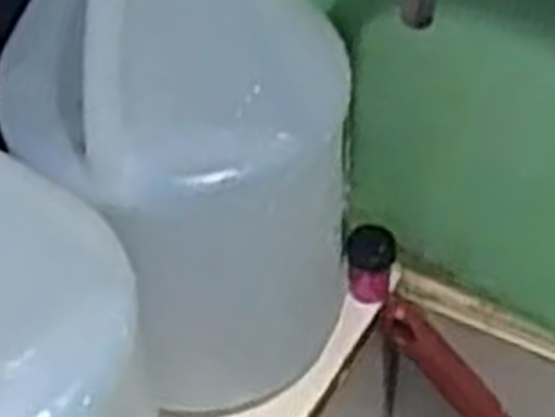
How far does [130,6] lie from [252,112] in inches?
2.66

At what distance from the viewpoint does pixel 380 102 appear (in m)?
0.634

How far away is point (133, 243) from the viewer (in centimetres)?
52.1

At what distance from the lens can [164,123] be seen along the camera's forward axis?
511mm

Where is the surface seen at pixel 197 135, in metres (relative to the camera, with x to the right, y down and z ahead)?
(-0.032, -0.029, 0.518)

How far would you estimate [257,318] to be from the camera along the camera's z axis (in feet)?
1.976

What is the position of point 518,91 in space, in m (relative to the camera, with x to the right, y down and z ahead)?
(0.112, -0.055, 0.587)

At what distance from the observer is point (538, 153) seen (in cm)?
60.4

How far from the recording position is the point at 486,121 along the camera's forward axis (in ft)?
2.002

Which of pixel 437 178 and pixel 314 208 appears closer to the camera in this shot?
pixel 314 208

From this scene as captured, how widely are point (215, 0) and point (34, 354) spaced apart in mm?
154

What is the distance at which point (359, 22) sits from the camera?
603 mm

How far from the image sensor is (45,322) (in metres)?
0.458

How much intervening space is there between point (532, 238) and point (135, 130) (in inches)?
9.20

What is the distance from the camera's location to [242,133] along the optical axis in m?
0.526

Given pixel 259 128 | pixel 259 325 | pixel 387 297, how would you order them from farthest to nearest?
pixel 387 297
pixel 259 325
pixel 259 128

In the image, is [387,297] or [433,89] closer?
[433,89]

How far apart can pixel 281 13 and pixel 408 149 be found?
0.150m

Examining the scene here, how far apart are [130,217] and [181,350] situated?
8.4cm

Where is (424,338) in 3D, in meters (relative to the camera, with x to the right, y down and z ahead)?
(0.082, 0.072, 0.702)

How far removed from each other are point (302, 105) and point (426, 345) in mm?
219

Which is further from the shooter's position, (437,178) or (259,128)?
(437,178)

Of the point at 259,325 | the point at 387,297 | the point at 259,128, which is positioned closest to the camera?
the point at 259,128
